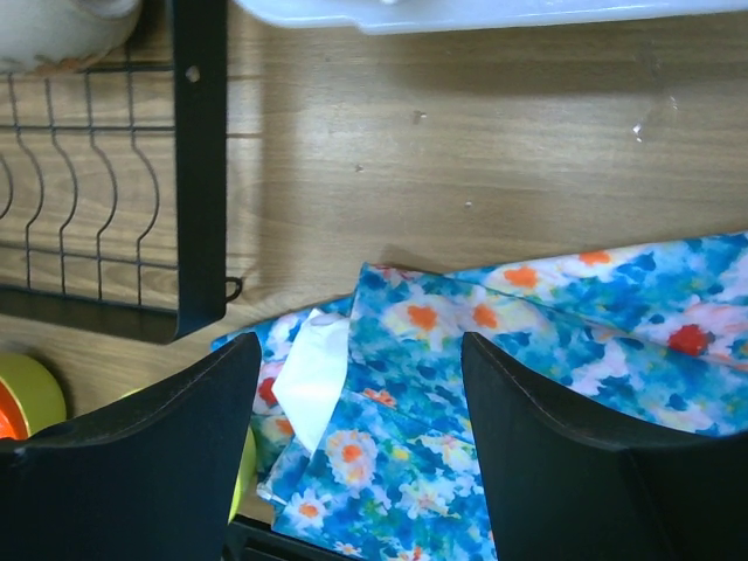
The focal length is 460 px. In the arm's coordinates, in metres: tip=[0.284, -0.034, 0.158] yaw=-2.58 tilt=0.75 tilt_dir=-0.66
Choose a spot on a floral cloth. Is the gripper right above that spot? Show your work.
Floral cloth: pixel (639, 327)
Where the gripper would land: (431, 279)
Error right in the image: about 0.114 m
Error up in the image: about -0.025 m
Image right, in the arm's axes = (cos(yaw), sin(yaw)) = (cos(-2.58), sin(-2.58)) = (-0.846, -0.533)
Image up, in the arm's axes = (-sin(yaw), cos(yaw)) = (0.533, -0.846)
Move = error right * image right + error up * image up = 0.114 * (-0.846, -0.533) + (-0.025) * (0.533, -0.846) = (-0.110, -0.040) m
Goal = tip + move = (0.284, -0.034) + (-0.110, -0.040) = (0.174, -0.074) m
Length of the move = sqrt((-0.110)^2 + (-0.040)^2) = 0.117 m
Lined up (within 0.02 m)? 0.117 >= 0.02, so no
